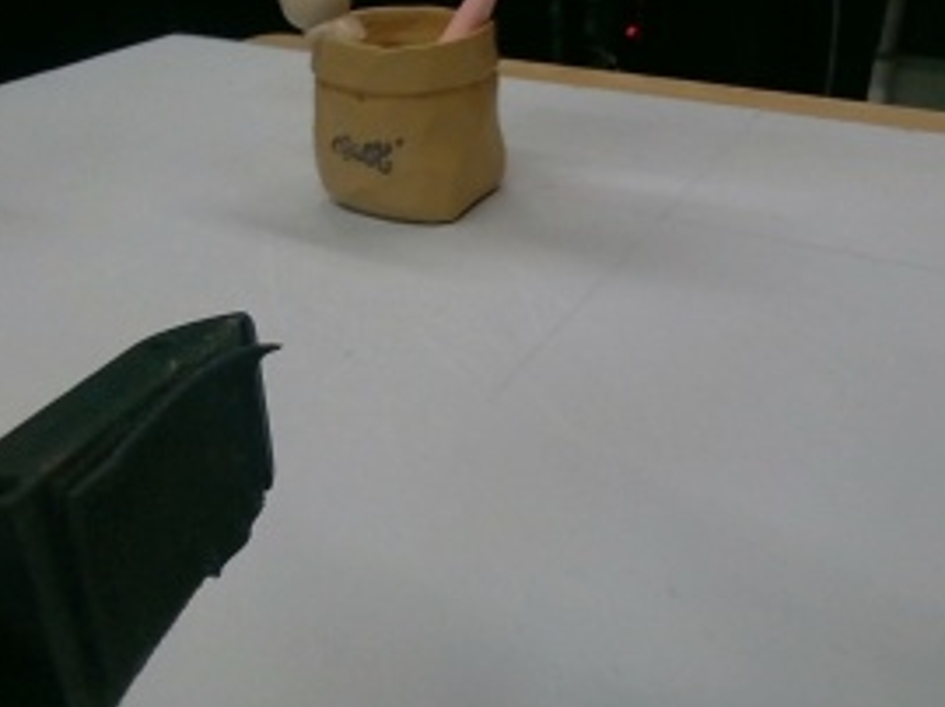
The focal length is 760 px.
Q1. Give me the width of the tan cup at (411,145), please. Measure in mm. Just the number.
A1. 75

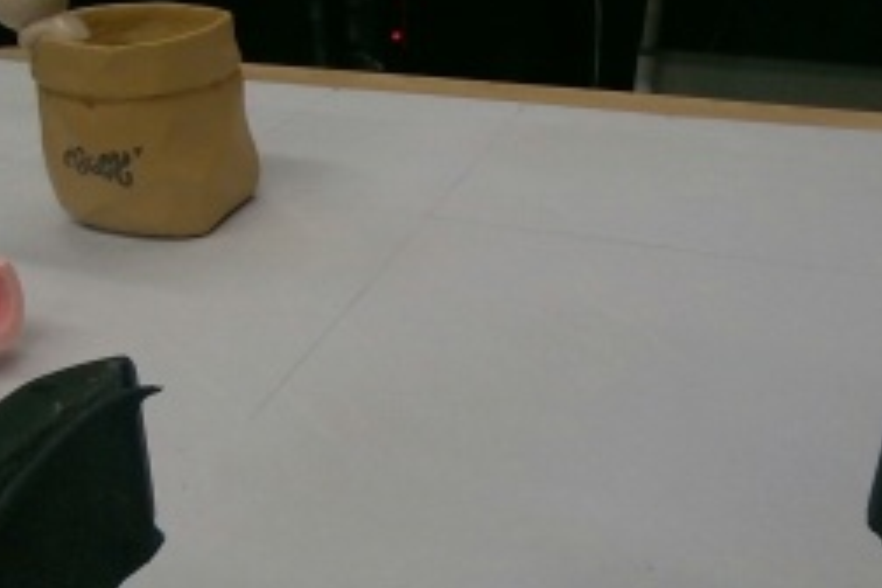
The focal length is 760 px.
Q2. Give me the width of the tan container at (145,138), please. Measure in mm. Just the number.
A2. 76

